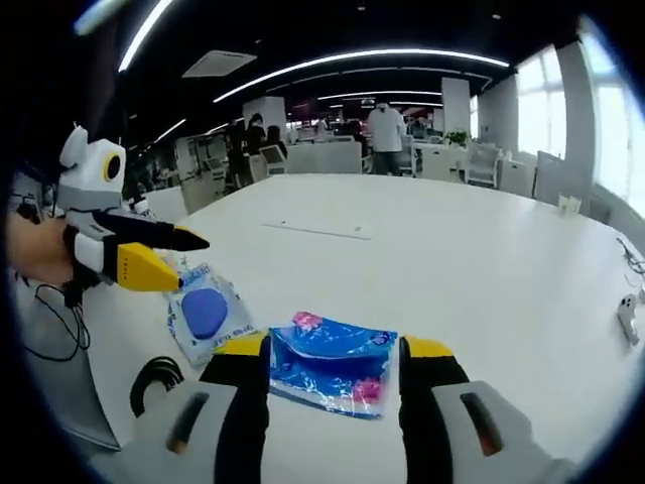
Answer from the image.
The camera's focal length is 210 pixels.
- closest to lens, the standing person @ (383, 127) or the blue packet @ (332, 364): the blue packet
